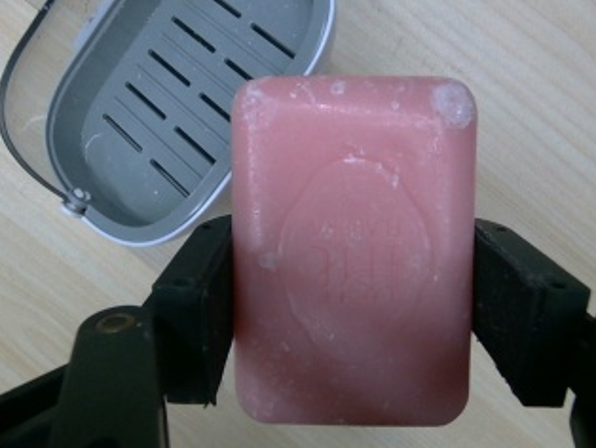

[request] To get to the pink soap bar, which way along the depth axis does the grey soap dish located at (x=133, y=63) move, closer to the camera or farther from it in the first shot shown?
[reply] Closer
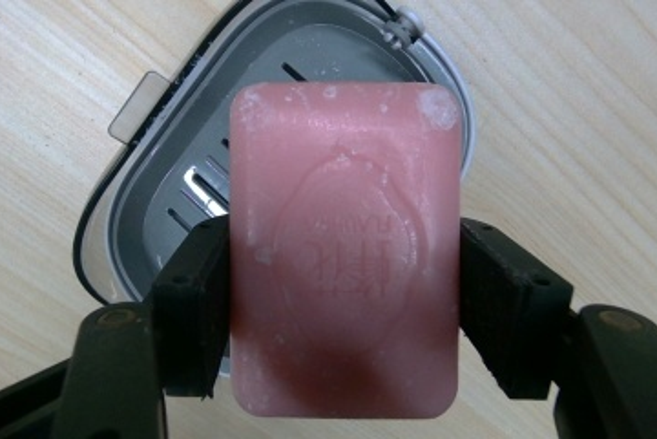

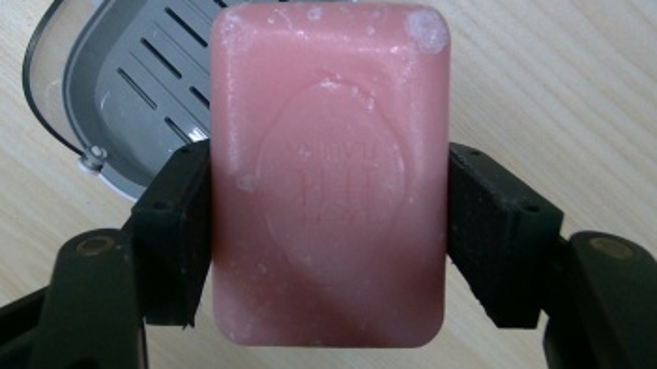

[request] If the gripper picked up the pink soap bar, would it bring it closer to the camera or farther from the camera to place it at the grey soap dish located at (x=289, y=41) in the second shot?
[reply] Farther
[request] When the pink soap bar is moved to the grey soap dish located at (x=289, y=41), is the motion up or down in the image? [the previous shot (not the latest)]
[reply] Up
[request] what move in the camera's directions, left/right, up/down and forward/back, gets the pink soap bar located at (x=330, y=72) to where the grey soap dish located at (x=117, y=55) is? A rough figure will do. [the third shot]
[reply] 81 mm left, 23 mm up, 89 mm forward
